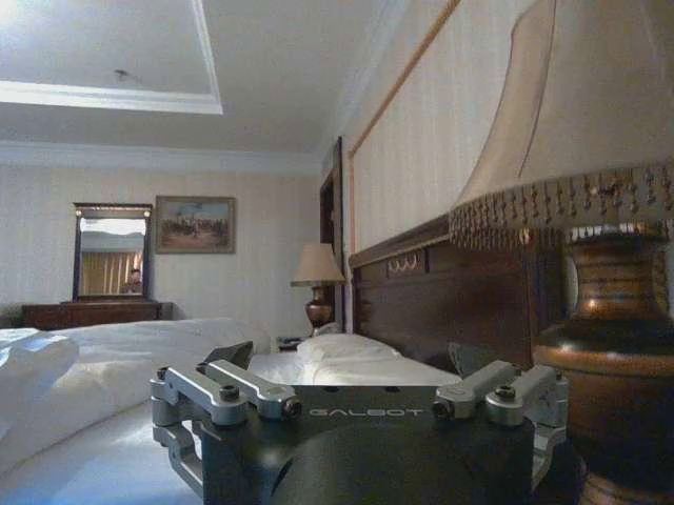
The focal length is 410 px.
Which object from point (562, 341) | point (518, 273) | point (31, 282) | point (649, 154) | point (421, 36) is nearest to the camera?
point (649, 154)

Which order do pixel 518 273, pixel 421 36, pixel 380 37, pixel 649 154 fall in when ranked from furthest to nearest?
pixel 380 37, pixel 421 36, pixel 518 273, pixel 649 154

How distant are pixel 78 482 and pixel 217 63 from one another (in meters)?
2.657

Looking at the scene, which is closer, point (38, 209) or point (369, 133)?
point (369, 133)

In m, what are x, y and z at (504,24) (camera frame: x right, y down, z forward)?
(0.485, -0.642, 1.135)

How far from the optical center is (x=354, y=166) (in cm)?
299.5

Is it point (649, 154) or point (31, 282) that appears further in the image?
point (31, 282)

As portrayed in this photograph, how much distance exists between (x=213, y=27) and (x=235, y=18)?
0.169 metres

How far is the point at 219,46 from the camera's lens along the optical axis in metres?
2.592

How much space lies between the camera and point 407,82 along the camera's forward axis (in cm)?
192.3

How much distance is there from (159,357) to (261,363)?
714 mm

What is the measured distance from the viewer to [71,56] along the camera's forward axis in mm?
2845

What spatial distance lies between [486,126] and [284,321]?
3460 millimetres

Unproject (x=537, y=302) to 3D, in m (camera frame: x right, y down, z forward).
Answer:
(0.460, 0.104, 0.911)

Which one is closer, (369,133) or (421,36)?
(421,36)

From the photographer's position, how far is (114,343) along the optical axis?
1421 mm

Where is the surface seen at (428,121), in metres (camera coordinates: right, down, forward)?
(0.398, -0.547, 1.676)

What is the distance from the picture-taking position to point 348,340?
2156mm

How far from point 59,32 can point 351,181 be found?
209.6cm

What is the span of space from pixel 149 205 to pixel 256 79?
1960 mm

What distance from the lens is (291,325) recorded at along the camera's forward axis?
172.69 inches

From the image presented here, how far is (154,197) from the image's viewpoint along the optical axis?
4276mm

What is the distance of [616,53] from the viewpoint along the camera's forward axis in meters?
0.440
